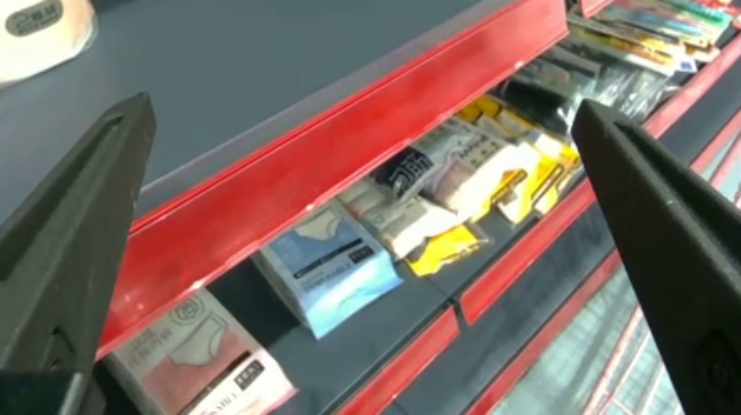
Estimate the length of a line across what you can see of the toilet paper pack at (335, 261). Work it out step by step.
Actual size ≈ 12.5 cm
Opposite edges: (282, 299), (371, 237)
Size in pixels = sqrt((371 - 282)^2 + (299 - 237)^2) = 108 px
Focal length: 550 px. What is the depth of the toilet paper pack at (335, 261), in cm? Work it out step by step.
Distance = focal length * actual size / size in pixels = 550 * 12.5 / 108 = 63.7 cm
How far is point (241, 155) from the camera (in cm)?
23.0
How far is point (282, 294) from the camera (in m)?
0.611
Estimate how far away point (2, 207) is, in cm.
21.0
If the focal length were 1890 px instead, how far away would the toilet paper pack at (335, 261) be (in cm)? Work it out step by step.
Distance = focal length * actual size / size in pixels = 1890 * 12.5 / 108 = 218.8 cm
